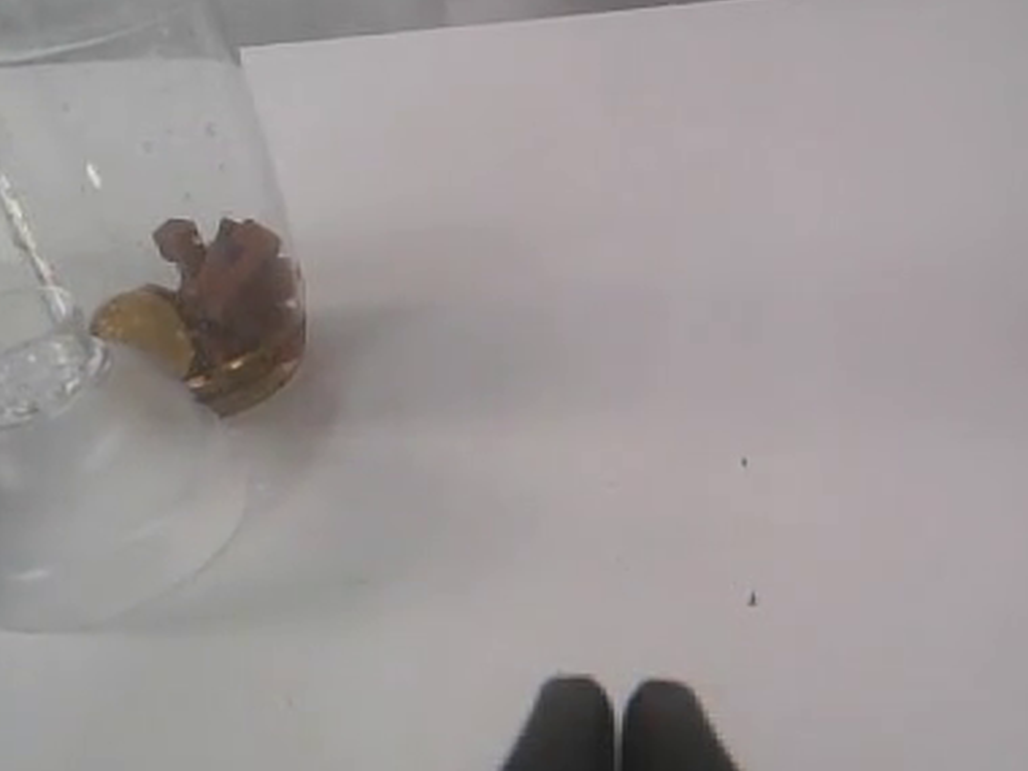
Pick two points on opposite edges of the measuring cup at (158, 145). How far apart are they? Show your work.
Physical size ≈ 8.3 cm
Edges: (7, 211), (253, 105)
Size in pixels = √((253 − 7)² + (211 − 105)²) = 268 px
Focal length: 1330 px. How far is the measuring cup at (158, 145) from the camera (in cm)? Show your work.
Distance = focal length × physical size / size in pixels = 1330 × 8.3 / 268 = 41.2 cm
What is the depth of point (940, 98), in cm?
58.7
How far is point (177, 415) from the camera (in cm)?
40.0
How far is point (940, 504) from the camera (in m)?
0.372
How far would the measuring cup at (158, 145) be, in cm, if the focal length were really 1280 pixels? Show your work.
Distance = focal length × physical size / size in pixels = 1280 × 8.3 / 268 = 39.6 cm
